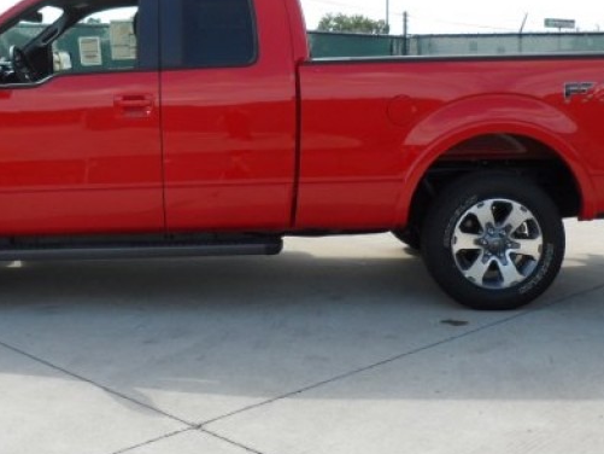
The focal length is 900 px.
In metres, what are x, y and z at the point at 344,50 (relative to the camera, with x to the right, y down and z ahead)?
(0.78, -3.28, 16.66)

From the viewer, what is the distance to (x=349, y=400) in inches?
164

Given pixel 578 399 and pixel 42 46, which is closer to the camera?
pixel 578 399

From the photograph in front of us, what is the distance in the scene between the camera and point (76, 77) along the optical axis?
17.0ft

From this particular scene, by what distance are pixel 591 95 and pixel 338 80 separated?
1.50 m

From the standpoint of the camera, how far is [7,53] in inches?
208

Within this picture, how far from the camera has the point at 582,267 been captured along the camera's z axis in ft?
22.5

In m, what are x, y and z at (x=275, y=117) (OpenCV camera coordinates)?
(-0.16, -0.64, 5.29)

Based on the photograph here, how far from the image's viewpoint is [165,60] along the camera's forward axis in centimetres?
526

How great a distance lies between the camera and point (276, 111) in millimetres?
5287

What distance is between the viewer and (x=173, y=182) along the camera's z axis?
531cm

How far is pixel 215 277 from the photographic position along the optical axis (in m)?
6.34

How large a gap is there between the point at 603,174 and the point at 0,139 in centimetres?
360

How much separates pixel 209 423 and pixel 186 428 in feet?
0.35

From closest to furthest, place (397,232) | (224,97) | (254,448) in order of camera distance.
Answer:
(254,448) → (224,97) → (397,232)

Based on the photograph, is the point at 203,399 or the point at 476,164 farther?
the point at 476,164

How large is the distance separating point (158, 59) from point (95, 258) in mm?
1271

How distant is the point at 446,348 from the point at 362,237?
317 centimetres

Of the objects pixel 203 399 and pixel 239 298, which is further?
pixel 239 298

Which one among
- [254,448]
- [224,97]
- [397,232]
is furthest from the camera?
[397,232]

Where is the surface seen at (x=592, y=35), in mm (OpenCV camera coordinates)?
(4955, -3291, 15775)

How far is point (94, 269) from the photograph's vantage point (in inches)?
256

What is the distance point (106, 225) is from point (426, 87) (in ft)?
6.83
